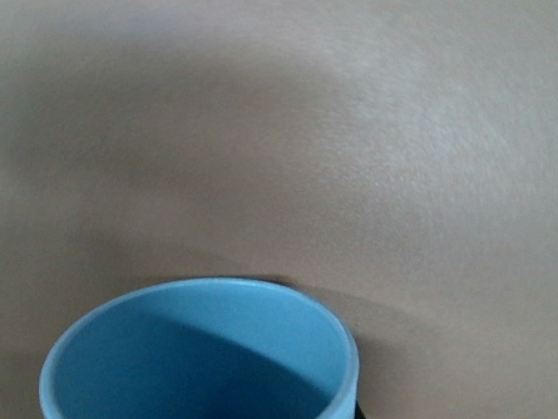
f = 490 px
**Are the camera and the cup at pixel (201,405) separated by more than 30 cm?**
no

**If you stretched a string from the cup at pixel (201,405) straight to the spot at (527,148), how long would it be, in centimeters?**
12.8

**How far does the spot at (119,265) lie from the point of view of this shot, in centimeters?**
15.2

**Say the depth of the spot at (389,267). (Unit: centimeters)**
15.5

**What depth does the camera see the spot at (527,148) at, in centimeters?**
14.9

**What's the depth of the spot at (310,355) in this frame, in centimeters?**
13.8

**Find the depth of the spot at (534,249). (Unit: centimeters)**
15.5

